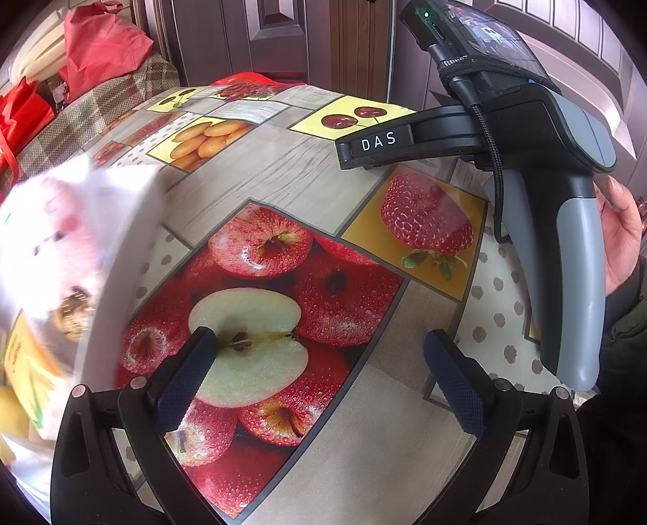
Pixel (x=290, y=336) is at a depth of 113 mm.
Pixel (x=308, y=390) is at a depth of 99 mm.
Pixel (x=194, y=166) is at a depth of 204 mm.
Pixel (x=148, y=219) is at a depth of 145 mm.
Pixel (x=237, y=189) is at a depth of 178 mm.
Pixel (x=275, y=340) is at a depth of 112 mm.
